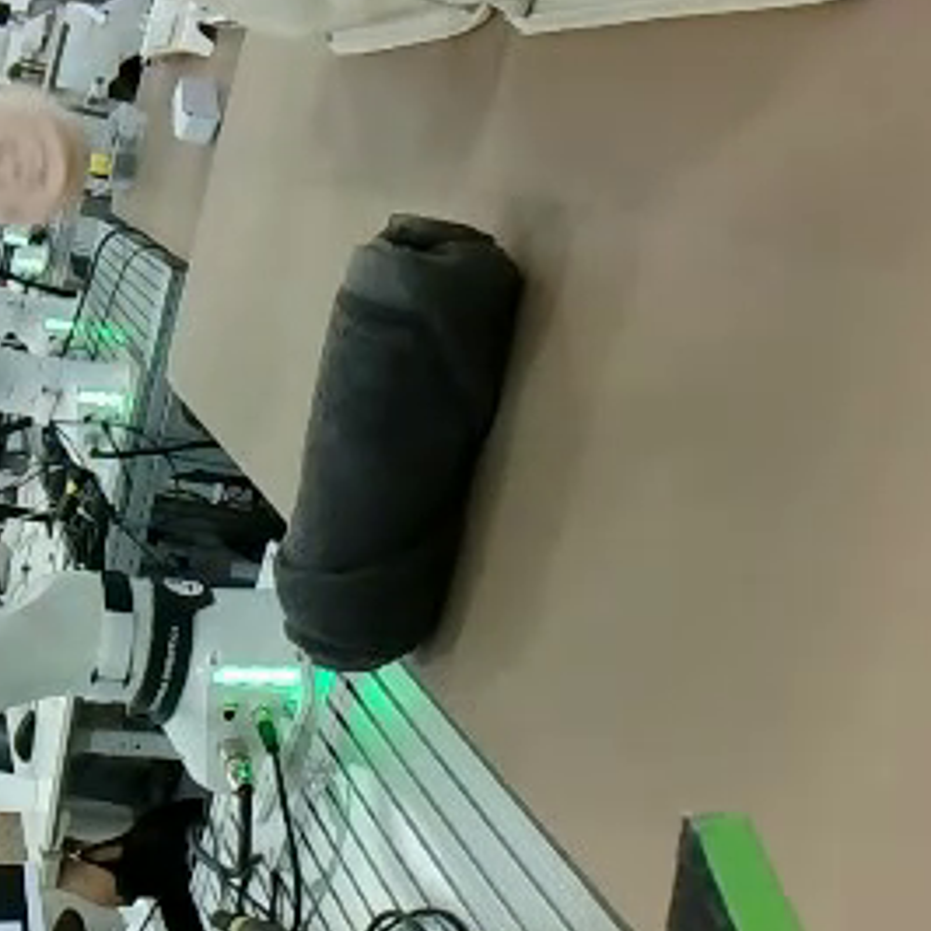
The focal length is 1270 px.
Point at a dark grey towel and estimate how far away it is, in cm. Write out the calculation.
Location: (418, 344)
Edge pixels: (345, 670), (443, 226)
Apparent size = √((443 - 345)² + (670 - 226)²) = 455 px
Physical size ≈ 20.7 cm
Depth = focal length × physical size / apparent size = 1270 × 20.7 / 455 = 57.8 cm
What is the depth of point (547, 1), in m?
0.560
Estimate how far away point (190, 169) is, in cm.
214.5
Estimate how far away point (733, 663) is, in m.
0.396
